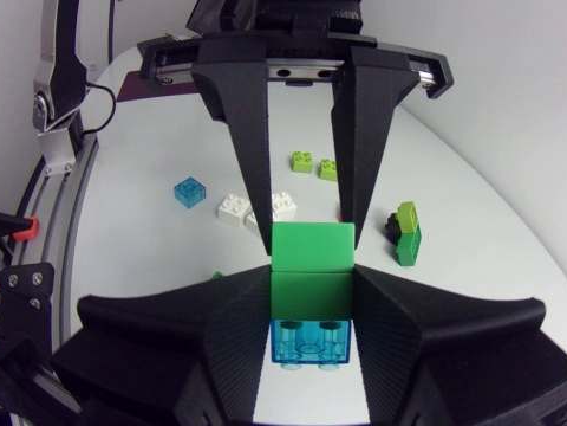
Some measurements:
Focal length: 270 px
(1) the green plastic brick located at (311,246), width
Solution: 1.8cm
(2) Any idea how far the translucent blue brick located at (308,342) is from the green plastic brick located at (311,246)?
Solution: 3.7cm
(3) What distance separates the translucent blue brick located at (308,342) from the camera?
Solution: 9.2cm
